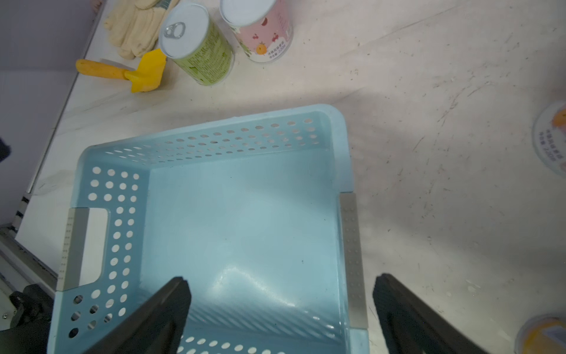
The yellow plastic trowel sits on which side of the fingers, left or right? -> Left
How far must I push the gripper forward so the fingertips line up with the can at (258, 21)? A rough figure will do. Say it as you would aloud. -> Twenty centimetres
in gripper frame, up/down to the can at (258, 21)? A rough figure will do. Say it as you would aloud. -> Up: thirteen centimetres
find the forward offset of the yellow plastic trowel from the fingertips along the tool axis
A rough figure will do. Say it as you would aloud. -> Thirty-one centimetres
